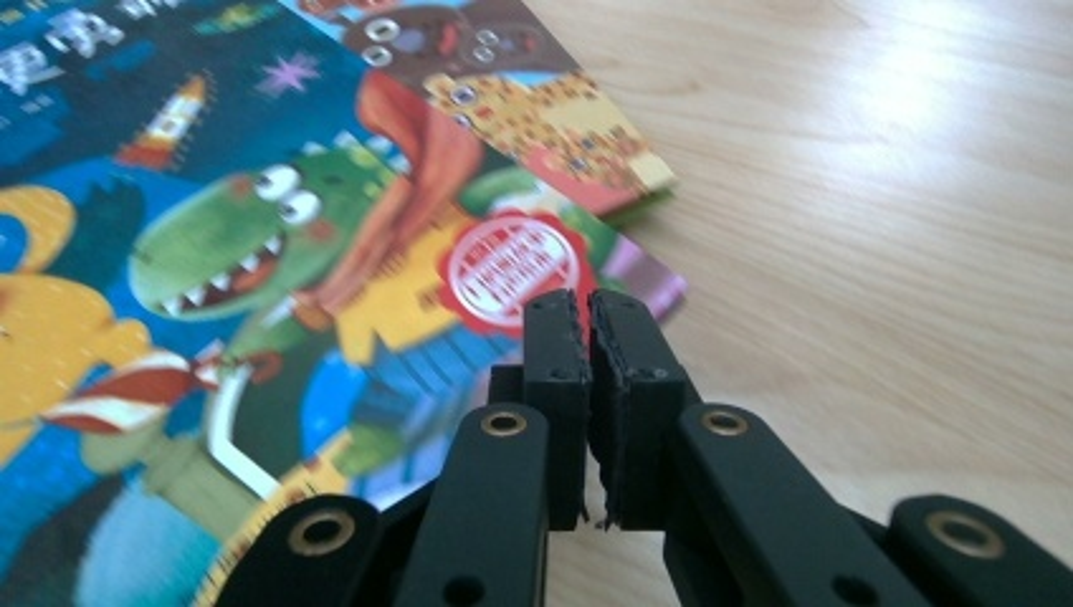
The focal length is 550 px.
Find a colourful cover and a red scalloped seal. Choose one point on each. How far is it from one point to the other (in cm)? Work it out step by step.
Colourful cover: pixel (474, 54), depth ≈ 19.3 cm
Red scalloped seal: pixel (514, 259), depth ≈ 13.6 cm
Offset in the image plane ≈ 7.9 cm
Depth offset = 19.3 − 13.6 = 5.7 cm
Total distance = √(offset in the image plane² + depth offset²) = √(7.9² + 5.7²) = 9.7 cm
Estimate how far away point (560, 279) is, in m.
0.132
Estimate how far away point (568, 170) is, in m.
0.161
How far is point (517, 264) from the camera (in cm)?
13.5
